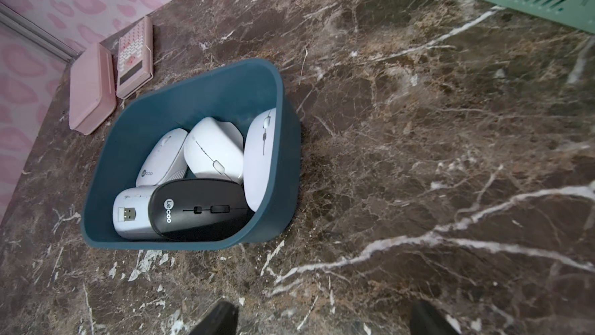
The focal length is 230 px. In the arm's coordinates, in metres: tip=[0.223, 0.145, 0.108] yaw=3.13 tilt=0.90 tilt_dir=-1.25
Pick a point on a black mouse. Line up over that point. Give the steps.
Black mouse: at (198, 210)
Where the gripper would land: (367, 299)
Error right in the image ~ -0.146 m
Error up in the image ~ 0.069 m
Image right, in the arm's axes = (cos(yaw), sin(yaw)) = (cos(3.13), sin(3.13)) = (-1.000, 0.012)
Image up, in the arm's axes = (-sin(yaw), cos(yaw)) = (-0.012, -1.000)
Move = error right * image right + error up * image up = -0.146 * (-1.000, 0.012) + 0.069 * (-0.012, -1.000) = (0.145, -0.071) m
Target = tip + move = (0.223, 0.145) + (0.145, -0.071) = (0.368, 0.074) m
Length of the move = sqrt(0.145**2 + (-0.071)**2) = 0.161 m
Already lined up (within 0.02 m)? 0.161 >= 0.02, so no
